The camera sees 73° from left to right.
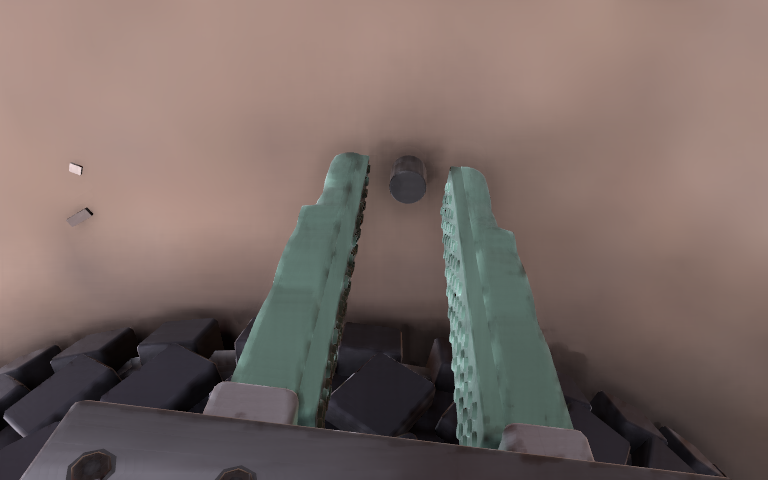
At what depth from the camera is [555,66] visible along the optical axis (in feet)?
0.522

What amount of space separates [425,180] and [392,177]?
1.1 centimetres

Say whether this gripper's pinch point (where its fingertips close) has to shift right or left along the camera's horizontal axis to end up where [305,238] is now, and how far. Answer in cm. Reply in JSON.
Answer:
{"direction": "left", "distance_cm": 2.5}

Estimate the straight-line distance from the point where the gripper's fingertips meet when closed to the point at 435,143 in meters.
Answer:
0.019

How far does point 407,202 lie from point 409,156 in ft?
0.053

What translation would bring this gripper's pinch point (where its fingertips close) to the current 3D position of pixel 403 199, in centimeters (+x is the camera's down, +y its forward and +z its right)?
(0.5, 0.4, -0.1)

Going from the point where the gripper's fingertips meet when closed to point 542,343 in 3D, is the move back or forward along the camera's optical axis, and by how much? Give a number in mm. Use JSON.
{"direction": "back", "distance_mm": 72}

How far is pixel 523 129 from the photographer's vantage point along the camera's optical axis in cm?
17.0

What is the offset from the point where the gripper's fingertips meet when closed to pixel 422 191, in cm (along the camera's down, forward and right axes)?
(0.2, 0.2, 0.5)

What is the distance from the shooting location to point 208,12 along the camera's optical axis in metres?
0.157

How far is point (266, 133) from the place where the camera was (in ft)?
0.577

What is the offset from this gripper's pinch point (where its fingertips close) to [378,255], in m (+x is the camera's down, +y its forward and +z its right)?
(0.024, 0.032, -0.009)

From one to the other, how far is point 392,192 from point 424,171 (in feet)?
0.044

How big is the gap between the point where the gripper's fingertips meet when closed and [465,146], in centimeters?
2.5

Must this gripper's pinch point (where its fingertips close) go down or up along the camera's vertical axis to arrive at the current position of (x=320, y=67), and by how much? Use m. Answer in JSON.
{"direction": "up", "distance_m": 0.036}

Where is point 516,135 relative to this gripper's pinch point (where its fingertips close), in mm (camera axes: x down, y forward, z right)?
(-16, 4, 36)

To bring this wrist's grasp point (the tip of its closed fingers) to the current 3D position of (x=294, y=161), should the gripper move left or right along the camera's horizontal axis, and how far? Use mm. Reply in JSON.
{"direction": "left", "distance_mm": 38}

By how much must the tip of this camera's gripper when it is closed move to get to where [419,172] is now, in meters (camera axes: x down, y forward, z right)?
(-0.004, 0.001, 0.004)

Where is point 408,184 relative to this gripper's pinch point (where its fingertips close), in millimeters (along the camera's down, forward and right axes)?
(0, 1, 1)

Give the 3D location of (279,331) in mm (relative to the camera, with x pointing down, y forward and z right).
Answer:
(16, 90, -18)
